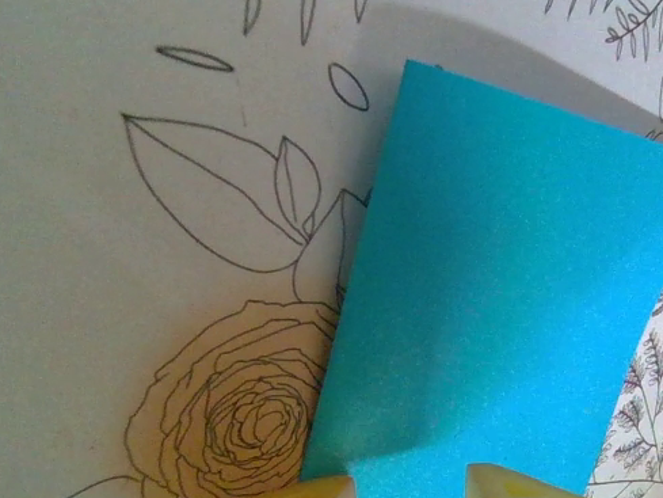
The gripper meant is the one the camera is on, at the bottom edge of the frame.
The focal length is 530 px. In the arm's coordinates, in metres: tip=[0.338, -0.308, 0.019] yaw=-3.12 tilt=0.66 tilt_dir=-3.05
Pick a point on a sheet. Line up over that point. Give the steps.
Sheet: at (498, 312)
Spot straight below the gripper: (394, 483)
Gap right in the image ≈ 0.023 m
Gap up in the image ≈ 0.029 m
Image right, in the arm's axes = (cos(yaw), sin(yaw)) = (cos(-3.12), sin(-3.12)) = (-1.000, -0.022)
Image up, in the arm's axes = (-sin(yaw), cos(yaw)) = (0.022, -1.000)
Move = gap right × image right + gap up × image up = 0.023 × (-1.000, -0.022) + 0.029 × (0.022, -1.000) = (-0.022, -0.030) m
Target = tip + move = (0.338, -0.308) + (-0.022, -0.030) = (0.316, -0.338) m
Distance to move = √((-0.022)² + (-0.030)²) = 0.037 m
Already lined up (within 0.02 m)? 0.037 ≥ 0.02, so no
